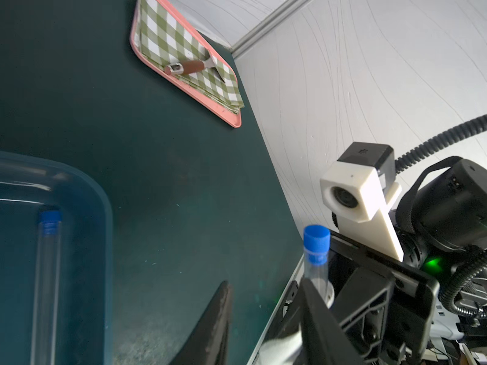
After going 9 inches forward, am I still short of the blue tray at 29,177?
No.
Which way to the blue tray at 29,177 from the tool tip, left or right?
left
